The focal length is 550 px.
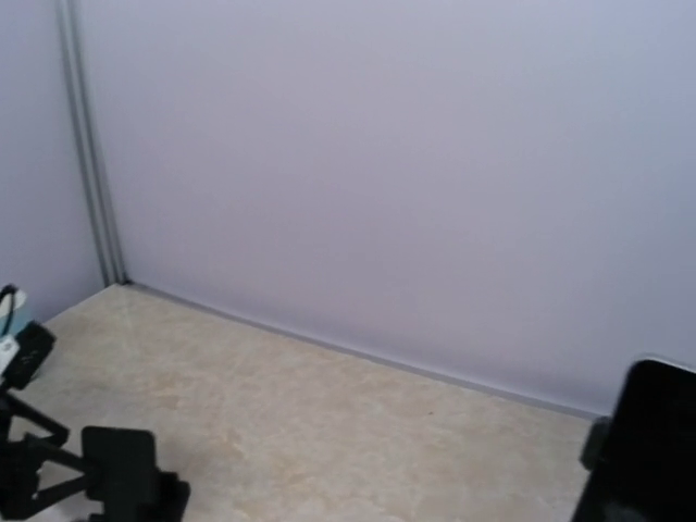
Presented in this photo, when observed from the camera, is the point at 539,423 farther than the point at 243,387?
No

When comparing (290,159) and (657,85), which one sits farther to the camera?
(290,159)

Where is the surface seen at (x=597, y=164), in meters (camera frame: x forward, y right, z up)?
(0.523, 0.255, 0.097)

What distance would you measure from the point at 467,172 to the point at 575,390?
293 mm

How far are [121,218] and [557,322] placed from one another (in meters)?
0.733

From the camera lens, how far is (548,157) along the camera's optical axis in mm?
546

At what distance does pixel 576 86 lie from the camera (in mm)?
505

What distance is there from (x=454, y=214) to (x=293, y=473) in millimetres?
333

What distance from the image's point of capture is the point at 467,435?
1.934 feet

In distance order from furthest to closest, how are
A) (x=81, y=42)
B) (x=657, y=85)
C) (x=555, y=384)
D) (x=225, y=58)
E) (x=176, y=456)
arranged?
(x=81, y=42) → (x=225, y=58) → (x=555, y=384) → (x=176, y=456) → (x=657, y=85)

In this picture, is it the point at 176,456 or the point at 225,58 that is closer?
the point at 176,456

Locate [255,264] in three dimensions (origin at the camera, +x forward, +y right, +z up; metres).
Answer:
(0.814, -0.130, -0.005)

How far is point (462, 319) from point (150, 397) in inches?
15.80

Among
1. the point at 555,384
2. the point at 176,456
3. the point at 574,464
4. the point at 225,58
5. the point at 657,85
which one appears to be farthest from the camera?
the point at 225,58

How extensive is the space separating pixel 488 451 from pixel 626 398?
331 mm

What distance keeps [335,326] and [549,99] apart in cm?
42.2

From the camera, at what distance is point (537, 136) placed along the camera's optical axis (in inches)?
21.39

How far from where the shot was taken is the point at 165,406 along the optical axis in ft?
2.133

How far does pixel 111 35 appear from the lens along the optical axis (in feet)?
2.586

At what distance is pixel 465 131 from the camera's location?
580 mm

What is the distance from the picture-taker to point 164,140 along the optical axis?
2.665 ft

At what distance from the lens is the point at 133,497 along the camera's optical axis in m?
0.423

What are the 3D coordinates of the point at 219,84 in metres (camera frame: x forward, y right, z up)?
(0.721, -0.167, 0.239)
